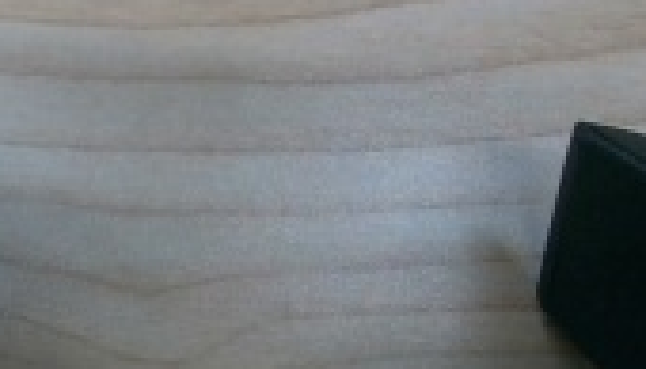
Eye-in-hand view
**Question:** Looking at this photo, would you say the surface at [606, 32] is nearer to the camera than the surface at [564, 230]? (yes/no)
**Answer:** no

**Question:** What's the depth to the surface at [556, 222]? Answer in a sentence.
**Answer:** From the viewpoint of this photo, the surface at [556, 222] is 11.6 centimeters away.

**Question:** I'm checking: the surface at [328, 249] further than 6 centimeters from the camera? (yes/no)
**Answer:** yes

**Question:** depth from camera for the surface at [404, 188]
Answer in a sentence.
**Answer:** Relative to the camera, the surface at [404, 188] sits at a depth of 14.6 centimeters.

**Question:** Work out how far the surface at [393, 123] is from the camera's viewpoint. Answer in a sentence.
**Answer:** From the viewpoint of this photo, the surface at [393, 123] is 15.0 centimeters away.

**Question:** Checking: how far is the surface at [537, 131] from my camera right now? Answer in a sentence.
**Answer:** The surface at [537, 131] sits 15.6 centimeters from the camera.

